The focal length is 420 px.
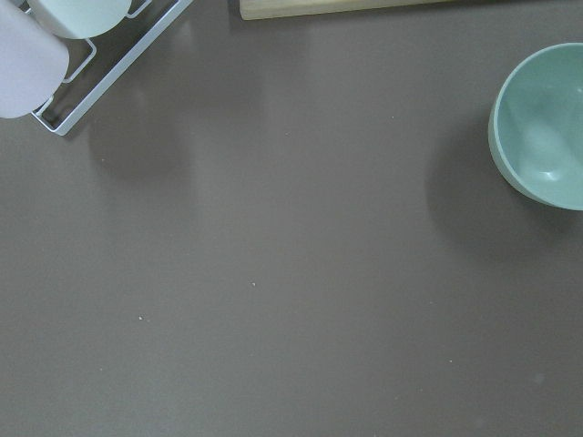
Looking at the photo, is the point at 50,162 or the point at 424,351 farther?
the point at 50,162

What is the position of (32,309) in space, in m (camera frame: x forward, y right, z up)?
(0.390, -0.240, -0.081)

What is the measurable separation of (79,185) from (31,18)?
14.9 centimetres

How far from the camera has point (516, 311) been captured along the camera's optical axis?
373 millimetres

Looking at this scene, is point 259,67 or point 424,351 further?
point 259,67

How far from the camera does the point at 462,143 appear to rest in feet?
1.265

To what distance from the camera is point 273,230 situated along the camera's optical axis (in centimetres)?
38.6

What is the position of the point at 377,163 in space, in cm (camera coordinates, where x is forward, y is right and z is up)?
(38.7, 7.8, 5.3)

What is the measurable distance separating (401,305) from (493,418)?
125 millimetres

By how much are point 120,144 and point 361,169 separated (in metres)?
0.226

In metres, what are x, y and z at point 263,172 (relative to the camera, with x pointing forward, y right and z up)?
(0.390, -0.026, 0.045)

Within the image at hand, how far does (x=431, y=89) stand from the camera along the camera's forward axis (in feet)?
1.279

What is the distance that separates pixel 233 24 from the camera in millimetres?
402

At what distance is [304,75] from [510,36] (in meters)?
0.194

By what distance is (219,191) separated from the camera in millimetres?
391

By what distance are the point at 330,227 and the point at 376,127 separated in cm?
10.1

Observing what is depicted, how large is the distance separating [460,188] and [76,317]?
369 millimetres

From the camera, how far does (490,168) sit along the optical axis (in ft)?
1.257

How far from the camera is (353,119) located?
1.281 ft

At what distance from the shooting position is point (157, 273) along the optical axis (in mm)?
388
